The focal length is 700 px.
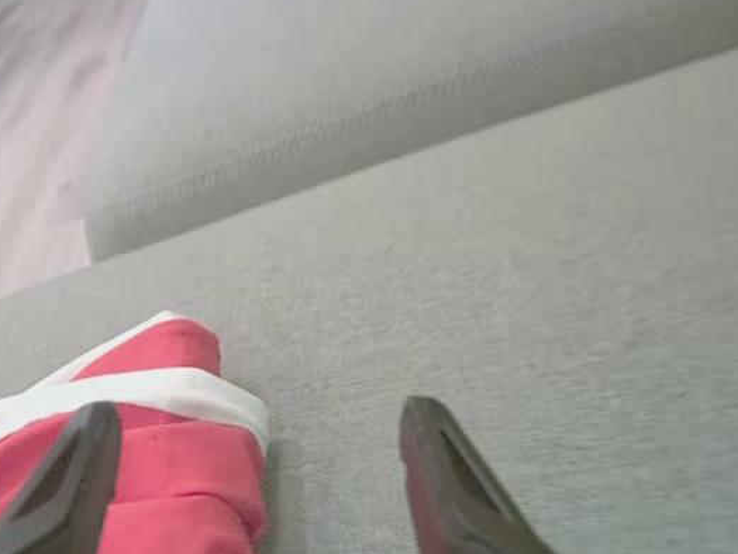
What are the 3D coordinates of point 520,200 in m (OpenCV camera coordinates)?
(0.062, -0.031, 0.310)

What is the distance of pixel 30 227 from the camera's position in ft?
4.31

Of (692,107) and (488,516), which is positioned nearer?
(488,516)

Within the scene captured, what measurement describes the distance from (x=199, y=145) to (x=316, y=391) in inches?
12.99

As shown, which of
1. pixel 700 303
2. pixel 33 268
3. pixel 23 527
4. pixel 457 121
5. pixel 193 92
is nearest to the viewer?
pixel 23 527

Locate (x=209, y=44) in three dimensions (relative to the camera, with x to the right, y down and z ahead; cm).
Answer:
(-14.0, -20.2, 61.8)

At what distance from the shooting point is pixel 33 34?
237.0 cm

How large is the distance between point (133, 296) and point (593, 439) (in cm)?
23.2

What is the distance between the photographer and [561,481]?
0.20m

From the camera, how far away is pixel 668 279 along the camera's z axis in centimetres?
24.9

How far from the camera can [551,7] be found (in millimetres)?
498

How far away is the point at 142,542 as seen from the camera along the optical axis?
0.17 meters

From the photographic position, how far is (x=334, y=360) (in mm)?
262

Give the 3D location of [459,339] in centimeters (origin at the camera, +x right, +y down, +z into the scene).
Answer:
(3.2, 2.2, 25.4)

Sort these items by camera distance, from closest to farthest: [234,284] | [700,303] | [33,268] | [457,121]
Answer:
1. [700,303]
2. [234,284]
3. [457,121]
4. [33,268]

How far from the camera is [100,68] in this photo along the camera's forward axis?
1858mm

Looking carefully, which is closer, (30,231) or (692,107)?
(692,107)

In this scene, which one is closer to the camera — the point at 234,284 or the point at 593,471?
the point at 593,471

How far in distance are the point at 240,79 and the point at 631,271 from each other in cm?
38.5

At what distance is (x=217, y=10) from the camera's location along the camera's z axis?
0.67 meters

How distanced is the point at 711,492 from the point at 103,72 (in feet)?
6.24

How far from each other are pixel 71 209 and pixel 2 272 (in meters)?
0.18

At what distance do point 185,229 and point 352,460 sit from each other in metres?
0.35
